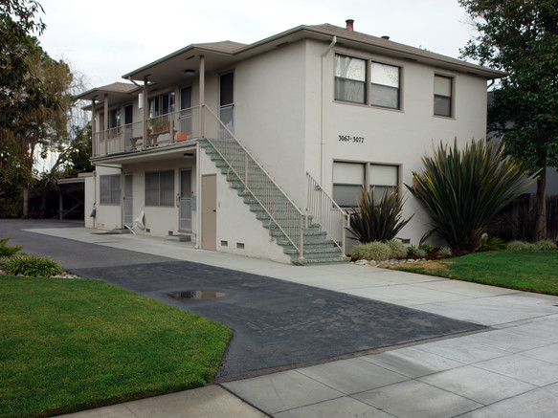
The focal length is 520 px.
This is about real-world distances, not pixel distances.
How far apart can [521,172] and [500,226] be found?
124 inches

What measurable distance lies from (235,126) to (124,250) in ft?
17.4

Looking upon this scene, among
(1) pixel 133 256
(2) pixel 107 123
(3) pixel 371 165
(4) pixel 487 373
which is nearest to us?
(4) pixel 487 373

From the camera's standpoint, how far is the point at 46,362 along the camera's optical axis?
4.72 meters

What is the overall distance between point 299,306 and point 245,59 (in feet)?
34.8

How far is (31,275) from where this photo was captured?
9677 millimetres

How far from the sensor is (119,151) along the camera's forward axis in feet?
70.4

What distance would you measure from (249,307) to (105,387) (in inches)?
140

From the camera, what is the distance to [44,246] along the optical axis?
1549 centimetres

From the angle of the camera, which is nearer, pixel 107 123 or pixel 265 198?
pixel 265 198

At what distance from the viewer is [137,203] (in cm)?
2178

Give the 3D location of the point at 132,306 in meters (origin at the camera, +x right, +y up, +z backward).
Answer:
(-2.01, -1.34, -7.11)

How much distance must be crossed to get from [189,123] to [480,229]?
10.2 metres

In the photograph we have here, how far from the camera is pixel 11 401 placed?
3910 mm

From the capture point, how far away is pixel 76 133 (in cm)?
3632

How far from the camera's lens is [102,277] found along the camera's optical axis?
32.5ft

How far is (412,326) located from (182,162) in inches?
535

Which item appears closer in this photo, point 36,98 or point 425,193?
point 36,98

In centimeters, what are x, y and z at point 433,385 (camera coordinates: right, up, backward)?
(139, -160, -466)

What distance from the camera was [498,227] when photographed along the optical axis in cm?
1806

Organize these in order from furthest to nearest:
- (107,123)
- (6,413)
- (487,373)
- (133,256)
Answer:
(107,123)
(133,256)
(487,373)
(6,413)

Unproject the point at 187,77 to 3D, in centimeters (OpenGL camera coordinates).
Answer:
(-331, 475, -1860)

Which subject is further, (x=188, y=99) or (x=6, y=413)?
(x=188, y=99)
